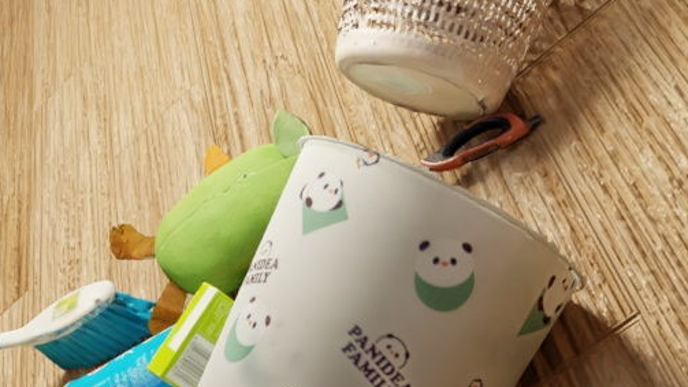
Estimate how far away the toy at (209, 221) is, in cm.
124.9
